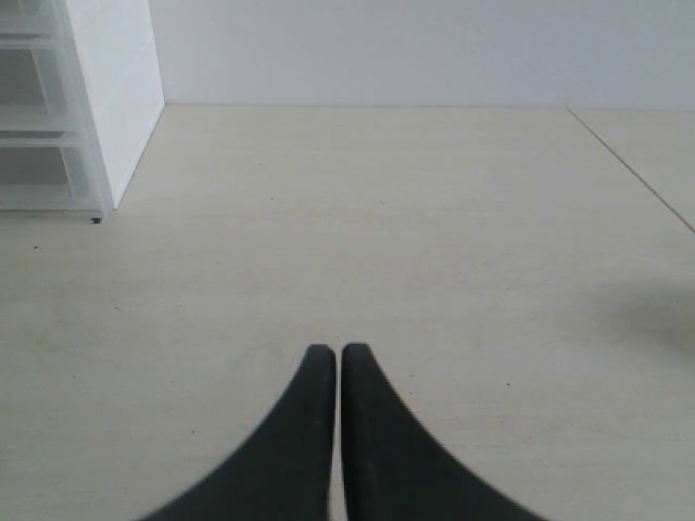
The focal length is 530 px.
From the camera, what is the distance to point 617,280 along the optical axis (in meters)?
0.419

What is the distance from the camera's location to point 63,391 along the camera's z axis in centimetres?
31.5

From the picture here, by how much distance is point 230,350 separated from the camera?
345 millimetres

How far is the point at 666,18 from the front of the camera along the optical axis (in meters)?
0.624

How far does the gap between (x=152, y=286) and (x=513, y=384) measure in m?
0.257

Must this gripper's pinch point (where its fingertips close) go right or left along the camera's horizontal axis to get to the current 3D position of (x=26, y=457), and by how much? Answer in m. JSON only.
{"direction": "left", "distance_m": 0.166}

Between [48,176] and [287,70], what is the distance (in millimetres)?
298

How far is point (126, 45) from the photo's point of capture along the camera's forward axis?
49.8 centimetres

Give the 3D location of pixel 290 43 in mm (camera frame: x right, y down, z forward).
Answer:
(-63, -222, 616)

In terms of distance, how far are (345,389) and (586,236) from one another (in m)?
0.425

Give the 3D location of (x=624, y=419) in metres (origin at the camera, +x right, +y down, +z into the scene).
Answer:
(0.164, 0.107, 0.317)

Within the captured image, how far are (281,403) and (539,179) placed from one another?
1.661 feet

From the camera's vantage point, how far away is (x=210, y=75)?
24.89 inches

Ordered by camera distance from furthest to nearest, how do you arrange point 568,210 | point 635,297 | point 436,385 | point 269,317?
1. point 568,210
2. point 635,297
3. point 269,317
4. point 436,385

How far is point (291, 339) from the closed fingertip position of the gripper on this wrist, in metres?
0.240

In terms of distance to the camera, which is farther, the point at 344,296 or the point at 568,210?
the point at 568,210

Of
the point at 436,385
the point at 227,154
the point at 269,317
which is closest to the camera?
the point at 436,385

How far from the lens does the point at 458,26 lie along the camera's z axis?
2.019 ft

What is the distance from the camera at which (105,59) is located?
17.46 inches

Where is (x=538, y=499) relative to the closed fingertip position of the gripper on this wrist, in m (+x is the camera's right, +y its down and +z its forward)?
(0.099, 0.102, 0.155)

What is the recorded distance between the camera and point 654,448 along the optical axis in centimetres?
30.3

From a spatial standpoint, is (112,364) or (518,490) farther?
(112,364)

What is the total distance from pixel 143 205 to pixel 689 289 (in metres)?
0.450

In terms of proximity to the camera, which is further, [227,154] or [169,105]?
[169,105]

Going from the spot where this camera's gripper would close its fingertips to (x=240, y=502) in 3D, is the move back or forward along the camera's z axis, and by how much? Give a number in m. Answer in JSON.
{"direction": "back", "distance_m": 0.058}

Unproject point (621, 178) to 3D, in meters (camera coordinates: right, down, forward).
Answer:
(0.281, -0.060, 0.550)

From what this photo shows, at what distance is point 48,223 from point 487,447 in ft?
1.242
